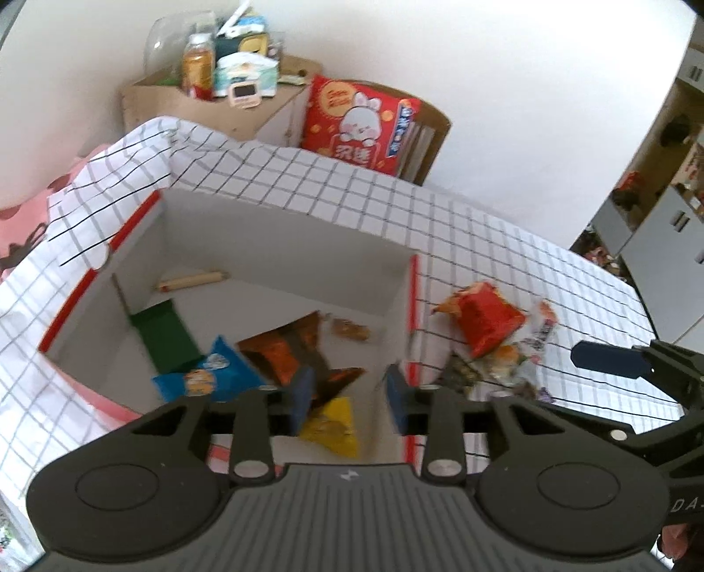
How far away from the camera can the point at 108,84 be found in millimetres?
442

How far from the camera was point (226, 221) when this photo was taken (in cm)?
31.6

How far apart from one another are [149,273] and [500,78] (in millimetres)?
1160

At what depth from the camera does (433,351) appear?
0.37 meters

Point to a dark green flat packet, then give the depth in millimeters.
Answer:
[165,335], 293 millimeters

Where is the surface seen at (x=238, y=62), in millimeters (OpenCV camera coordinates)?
(-264, -556, 619)

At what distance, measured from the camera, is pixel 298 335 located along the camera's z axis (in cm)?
29.6

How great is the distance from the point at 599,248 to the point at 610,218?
350mm

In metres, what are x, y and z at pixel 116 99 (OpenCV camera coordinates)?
(-0.504, -0.421, 0.488)

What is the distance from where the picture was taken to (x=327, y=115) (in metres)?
0.93

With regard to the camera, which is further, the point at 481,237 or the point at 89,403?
the point at 481,237

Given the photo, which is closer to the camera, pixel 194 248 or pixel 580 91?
pixel 194 248

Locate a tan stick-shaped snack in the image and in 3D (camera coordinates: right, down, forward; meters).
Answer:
(193,280), at (-0.176, -0.014, 0.347)

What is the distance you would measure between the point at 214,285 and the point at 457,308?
284 mm

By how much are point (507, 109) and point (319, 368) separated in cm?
114.1

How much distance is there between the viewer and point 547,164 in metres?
1.05

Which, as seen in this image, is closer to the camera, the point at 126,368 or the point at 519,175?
the point at 126,368

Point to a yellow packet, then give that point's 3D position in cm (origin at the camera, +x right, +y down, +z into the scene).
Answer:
(332, 425), at (-1.3, 10.9, 25.8)

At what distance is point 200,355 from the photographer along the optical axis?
11.57 inches

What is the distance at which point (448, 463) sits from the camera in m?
0.06
